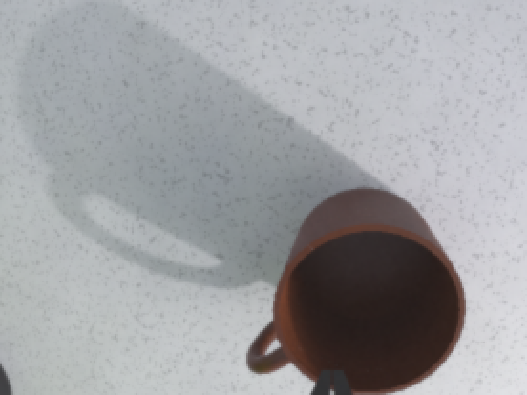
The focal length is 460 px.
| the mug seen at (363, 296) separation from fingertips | 12.2cm |
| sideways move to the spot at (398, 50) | 3.6cm to the right |
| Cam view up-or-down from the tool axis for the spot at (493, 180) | Up |
